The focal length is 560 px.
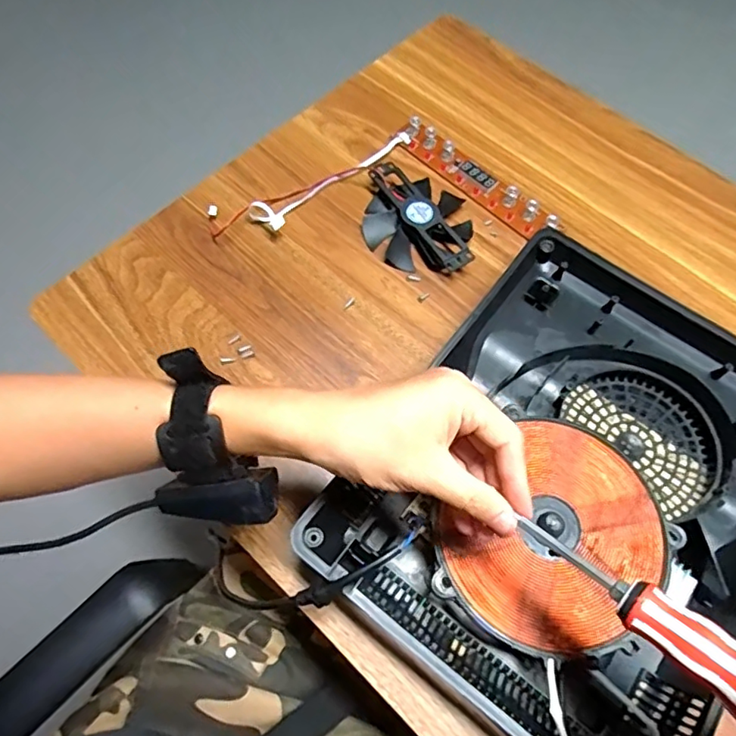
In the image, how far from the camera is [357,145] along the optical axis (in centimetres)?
59.3

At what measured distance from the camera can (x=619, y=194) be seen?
58.9cm

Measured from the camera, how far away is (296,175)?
576 millimetres

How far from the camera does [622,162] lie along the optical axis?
1.986ft

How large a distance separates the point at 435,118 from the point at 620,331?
317 millimetres

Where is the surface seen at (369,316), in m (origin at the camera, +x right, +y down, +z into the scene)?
(0.002, -0.048, 0.517)

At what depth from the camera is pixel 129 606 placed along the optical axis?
49.1 centimetres

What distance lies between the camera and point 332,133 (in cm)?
60.0

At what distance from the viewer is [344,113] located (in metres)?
0.620

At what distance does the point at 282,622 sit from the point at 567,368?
1.218 ft

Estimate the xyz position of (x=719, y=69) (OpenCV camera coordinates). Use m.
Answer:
(1.368, -1.162, 2.185)

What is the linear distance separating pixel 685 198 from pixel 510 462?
441 millimetres

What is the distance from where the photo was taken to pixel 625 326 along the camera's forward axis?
0.479 metres

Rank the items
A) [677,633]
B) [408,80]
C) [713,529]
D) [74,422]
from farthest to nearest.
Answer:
[408,80]
[713,529]
[74,422]
[677,633]

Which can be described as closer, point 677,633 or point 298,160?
point 677,633

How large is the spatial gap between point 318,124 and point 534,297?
309mm

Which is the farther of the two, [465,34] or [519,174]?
[465,34]

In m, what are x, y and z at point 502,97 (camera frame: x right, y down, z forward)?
(0.154, -0.310, 0.644)

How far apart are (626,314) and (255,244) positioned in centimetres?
34.7

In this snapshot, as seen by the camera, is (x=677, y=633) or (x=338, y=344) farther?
(x=338, y=344)

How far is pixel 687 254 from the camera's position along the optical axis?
1.824ft

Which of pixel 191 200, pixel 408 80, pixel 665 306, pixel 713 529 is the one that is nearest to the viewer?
pixel 713 529

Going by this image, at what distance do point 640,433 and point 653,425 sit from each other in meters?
0.015
